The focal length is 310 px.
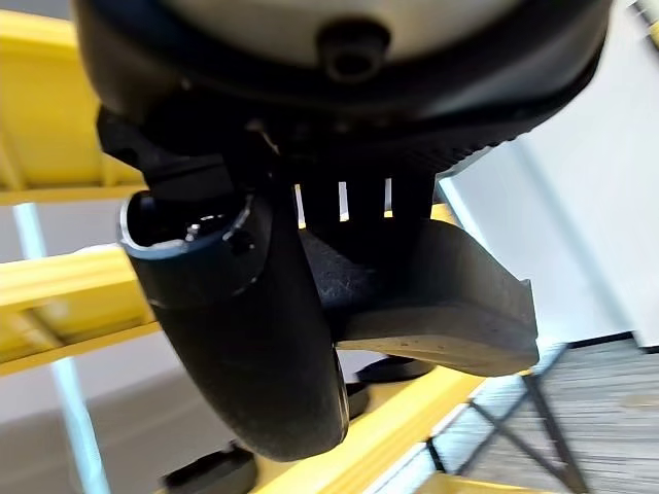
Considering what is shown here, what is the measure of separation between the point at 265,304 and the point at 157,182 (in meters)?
0.03

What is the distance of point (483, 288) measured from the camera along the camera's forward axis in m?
0.11

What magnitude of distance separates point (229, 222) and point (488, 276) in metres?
0.10

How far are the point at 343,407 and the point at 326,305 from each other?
0.03 metres

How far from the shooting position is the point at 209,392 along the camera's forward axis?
7.2 cm

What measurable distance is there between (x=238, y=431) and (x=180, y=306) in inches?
1.50

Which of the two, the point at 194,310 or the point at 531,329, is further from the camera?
the point at 531,329

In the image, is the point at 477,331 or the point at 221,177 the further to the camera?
the point at 477,331

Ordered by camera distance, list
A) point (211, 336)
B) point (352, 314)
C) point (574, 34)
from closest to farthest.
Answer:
point (574, 34)
point (211, 336)
point (352, 314)

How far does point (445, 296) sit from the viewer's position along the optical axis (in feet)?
0.32

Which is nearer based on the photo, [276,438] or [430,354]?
[276,438]

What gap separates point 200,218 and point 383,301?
0.05 m

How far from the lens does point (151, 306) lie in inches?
2.50

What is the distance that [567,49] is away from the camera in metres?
0.04

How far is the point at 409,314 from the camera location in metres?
0.09

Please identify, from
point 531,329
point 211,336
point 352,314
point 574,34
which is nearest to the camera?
point 574,34

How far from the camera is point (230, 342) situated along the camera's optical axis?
0.211 ft

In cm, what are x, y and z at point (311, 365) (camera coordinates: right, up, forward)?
(-0.4, -2.5, 7.2)

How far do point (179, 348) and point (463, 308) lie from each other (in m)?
0.08

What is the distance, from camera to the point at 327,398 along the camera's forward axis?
8.0cm

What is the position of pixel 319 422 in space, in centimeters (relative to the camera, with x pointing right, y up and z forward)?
(-0.2, -4.3, 8.1)

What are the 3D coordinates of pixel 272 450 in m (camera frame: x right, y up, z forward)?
(-0.014, -0.051, 0.082)

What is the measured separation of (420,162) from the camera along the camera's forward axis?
0.08 m
